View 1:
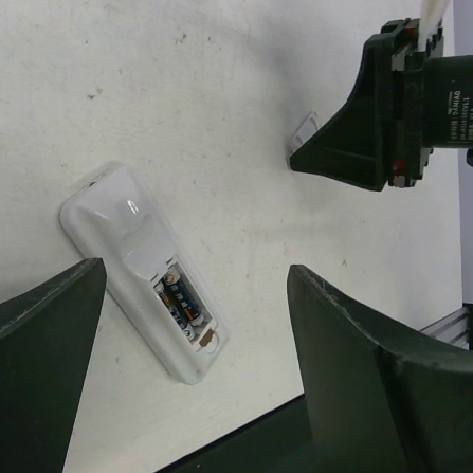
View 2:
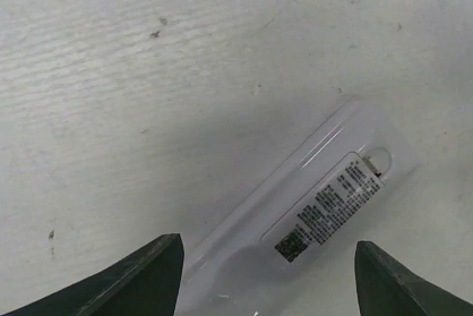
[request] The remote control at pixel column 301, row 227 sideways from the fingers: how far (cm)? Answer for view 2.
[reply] 1.3 cm to the right.
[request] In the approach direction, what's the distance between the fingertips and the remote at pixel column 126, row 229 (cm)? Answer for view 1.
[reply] About 4.7 cm.
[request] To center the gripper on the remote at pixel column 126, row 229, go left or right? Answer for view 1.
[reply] Left.
